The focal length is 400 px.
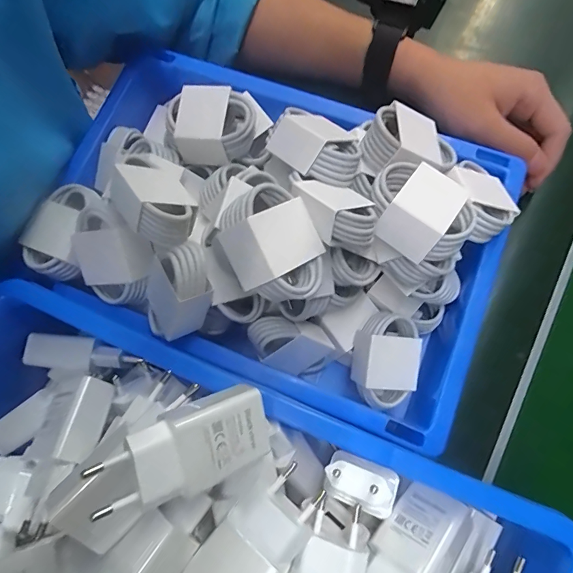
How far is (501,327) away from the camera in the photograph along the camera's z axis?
0.586 m

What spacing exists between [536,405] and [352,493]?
57.9 centimetres

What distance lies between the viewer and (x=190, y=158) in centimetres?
28.3

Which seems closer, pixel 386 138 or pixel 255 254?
pixel 255 254

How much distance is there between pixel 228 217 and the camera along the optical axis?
219 mm

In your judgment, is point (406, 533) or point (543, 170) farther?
point (543, 170)

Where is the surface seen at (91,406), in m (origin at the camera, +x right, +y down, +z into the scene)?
(-0.114, 0.070, 0.233)

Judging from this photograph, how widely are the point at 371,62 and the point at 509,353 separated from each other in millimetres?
449

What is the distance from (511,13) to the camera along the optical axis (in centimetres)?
44.7

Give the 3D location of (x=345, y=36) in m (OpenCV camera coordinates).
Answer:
(0.050, -0.212, 0.339)

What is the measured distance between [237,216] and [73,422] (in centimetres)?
14.8

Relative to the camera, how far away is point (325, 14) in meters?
0.340

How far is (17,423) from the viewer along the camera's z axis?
26.3 cm

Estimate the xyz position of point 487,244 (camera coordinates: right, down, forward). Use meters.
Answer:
(0.128, -0.027, 0.255)

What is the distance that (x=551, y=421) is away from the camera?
0.620 m

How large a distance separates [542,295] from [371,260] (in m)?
0.412

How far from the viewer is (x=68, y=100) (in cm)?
27.3

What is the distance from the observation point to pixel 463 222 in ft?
0.792

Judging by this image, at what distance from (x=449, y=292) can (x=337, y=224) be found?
10.5 cm

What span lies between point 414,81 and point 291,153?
157 mm

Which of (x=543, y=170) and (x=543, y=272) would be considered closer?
(x=543, y=170)

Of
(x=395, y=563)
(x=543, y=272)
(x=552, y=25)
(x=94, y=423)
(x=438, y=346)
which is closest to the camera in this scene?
(x=395, y=563)

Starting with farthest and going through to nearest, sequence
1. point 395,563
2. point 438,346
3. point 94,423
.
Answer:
1. point 438,346
2. point 94,423
3. point 395,563
